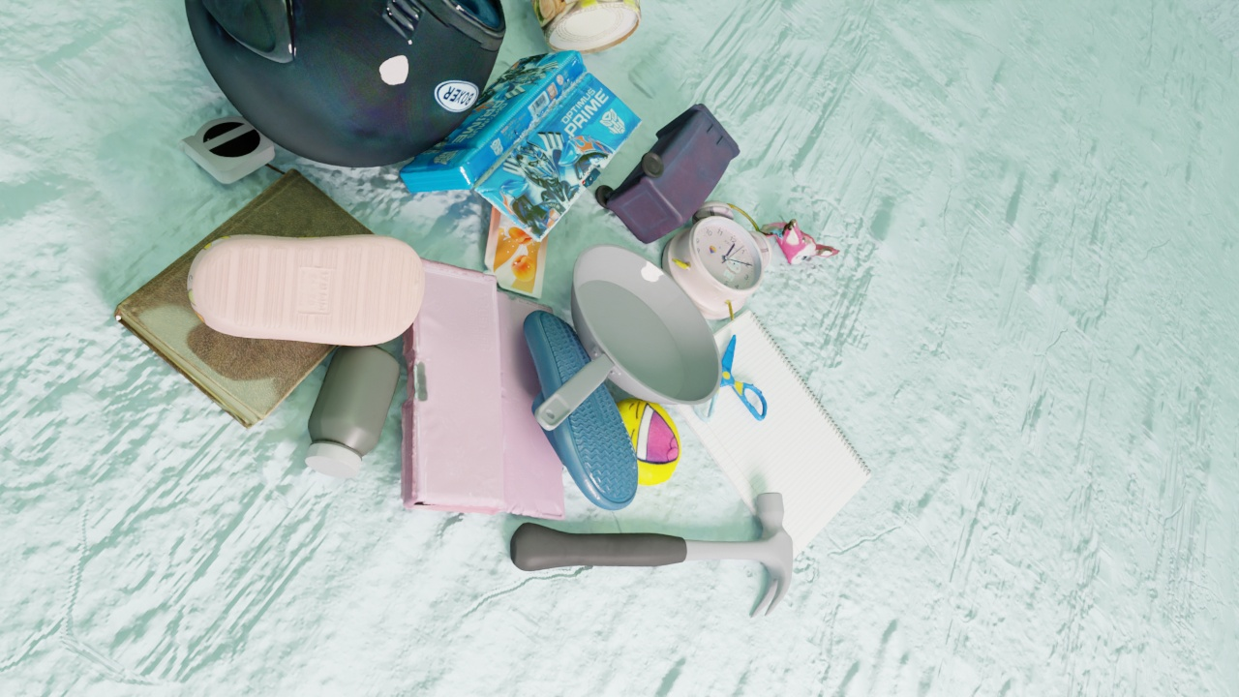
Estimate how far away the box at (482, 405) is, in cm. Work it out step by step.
Edges: (482, 272), (479, 512)
Physical size ≈ 22.4 cm
Size in pixels = √((482 - 479)² + (512 - 272)²) = 240 px
Focal length ≈ 890 px
Depth = focal length × physical size / size in pixels = 890 × 22.4 / 240 = 83.1 cm
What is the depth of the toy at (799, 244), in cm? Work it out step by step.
Edges: (760, 230), (839, 251)
Physical size ≈ 10.5 cm
Size in pixels = √((839 - 760)² + (251 - 230)²) = 82 px
Depth = focal length × physical size / size in pixels = 890 × 10.5 / 82 = 114.0 cm
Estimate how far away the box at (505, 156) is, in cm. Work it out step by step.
Edges: (418, 193), (568, 50)
Physical size ≈ 21.8 cm
Size in pixels = √((568 - 418)² + (193 - 50)²) = 207 px
Depth = focal length × physical size / size in pixels = 890 × 21.8 / 207 = 93.7 cm
